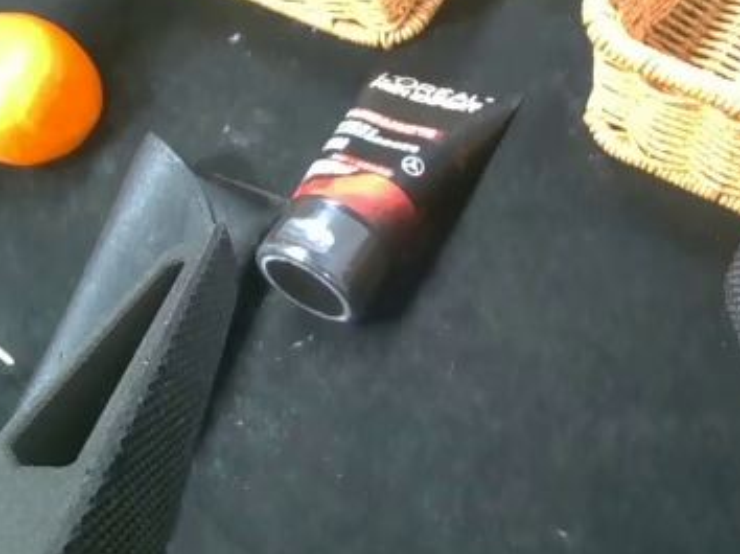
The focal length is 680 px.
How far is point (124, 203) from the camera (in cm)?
29.6
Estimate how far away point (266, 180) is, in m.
0.328
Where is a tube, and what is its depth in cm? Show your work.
Position in the image: (414, 139)
Opposite edges: (298, 305), (451, 88)
Span in pixels = √((451 - 298)² + (305 - 88)²) = 266 px
Physical span ≈ 12.3 cm
Depth = focal length · physical span / span in pixels = 680 · 12.3 / 266 = 31.4 cm
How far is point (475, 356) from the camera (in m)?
0.275
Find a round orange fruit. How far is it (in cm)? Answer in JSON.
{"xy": [19, 97], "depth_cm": 32.4}
